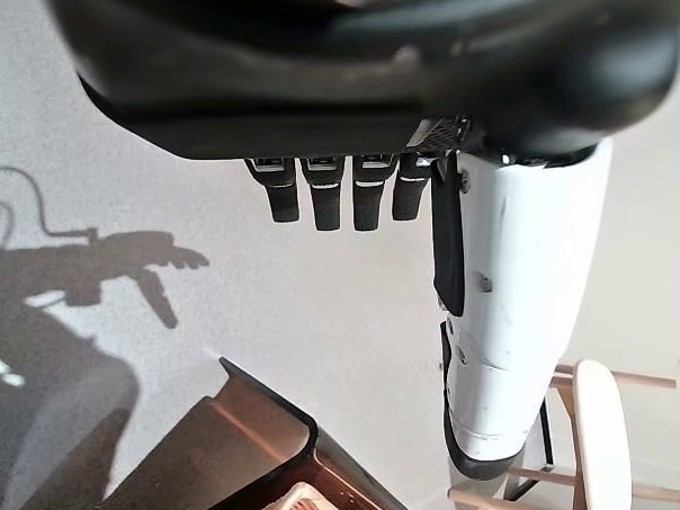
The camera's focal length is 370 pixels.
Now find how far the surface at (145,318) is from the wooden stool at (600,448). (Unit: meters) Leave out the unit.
0.930
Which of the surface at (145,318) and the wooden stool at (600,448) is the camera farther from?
wooden stool at (600,448)
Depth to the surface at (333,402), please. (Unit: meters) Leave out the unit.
0.736
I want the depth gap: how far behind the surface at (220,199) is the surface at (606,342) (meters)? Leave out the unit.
0.490
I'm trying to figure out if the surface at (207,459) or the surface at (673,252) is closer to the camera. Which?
surface at (207,459)
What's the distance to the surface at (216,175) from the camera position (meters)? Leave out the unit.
0.658
